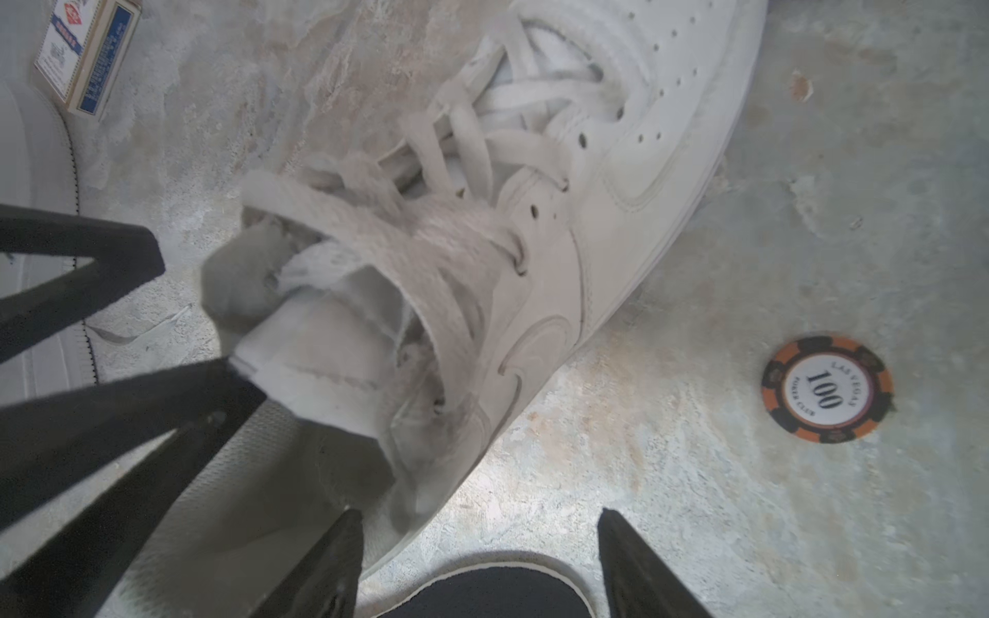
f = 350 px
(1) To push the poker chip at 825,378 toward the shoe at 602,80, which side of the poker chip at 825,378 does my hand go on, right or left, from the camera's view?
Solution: right
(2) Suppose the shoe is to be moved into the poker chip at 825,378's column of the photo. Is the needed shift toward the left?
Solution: no
